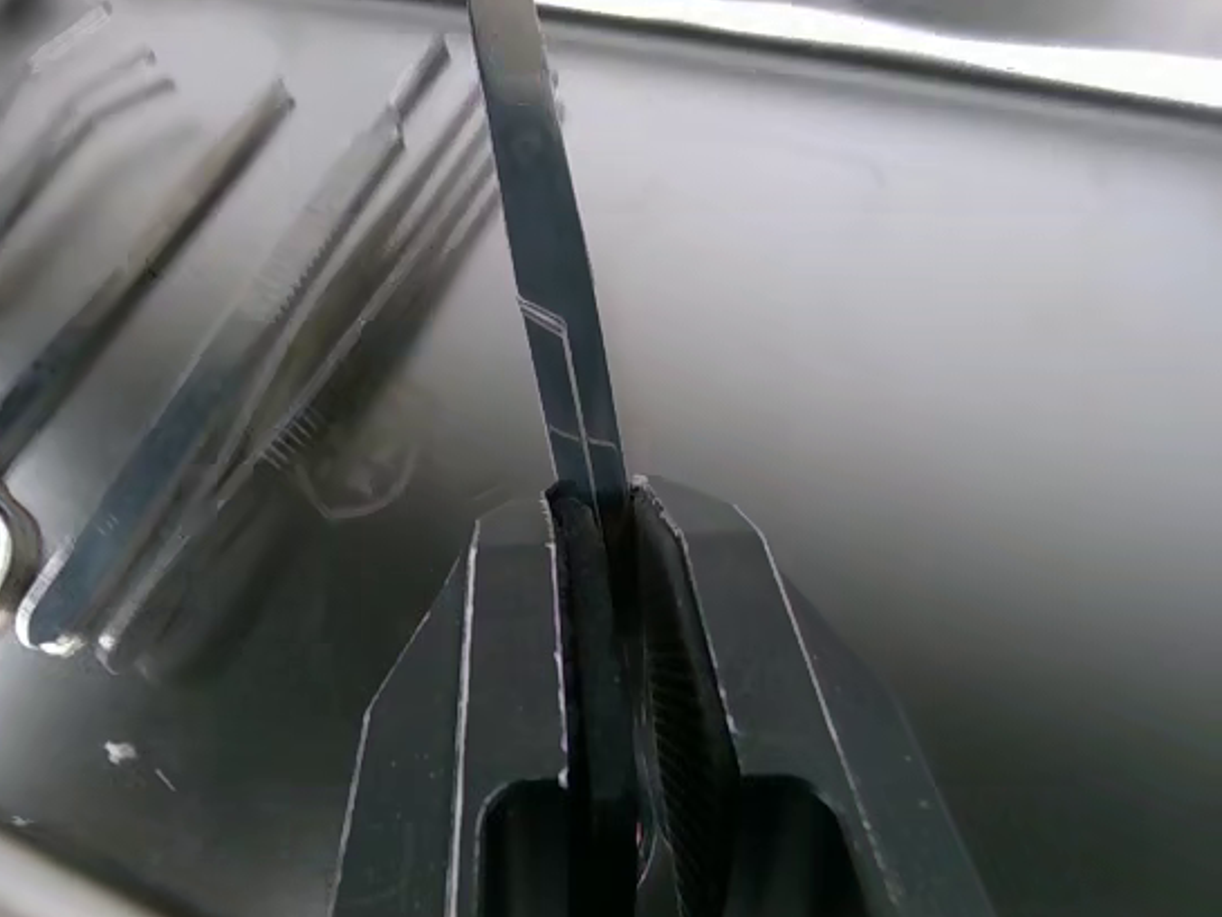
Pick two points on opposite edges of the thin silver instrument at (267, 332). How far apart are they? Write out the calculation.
Real size ≈ 11.1 cm
Edge pixels: (45, 648), (402, 143)
Size in the image = √((402 - 45)² + (648 - 143)²) = 618 px
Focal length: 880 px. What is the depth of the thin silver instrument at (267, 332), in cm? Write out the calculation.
Depth = focal length · real size / size in the image = 880 · 11.1 / 618 = 15.8 cm
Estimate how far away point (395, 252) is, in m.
0.16
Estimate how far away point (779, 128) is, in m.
0.15
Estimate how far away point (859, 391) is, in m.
0.13
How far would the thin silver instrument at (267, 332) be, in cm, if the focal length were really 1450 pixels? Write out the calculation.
Depth = focal length · real size / size in the image = 1450 · 11.1 / 618 = 26.0 cm
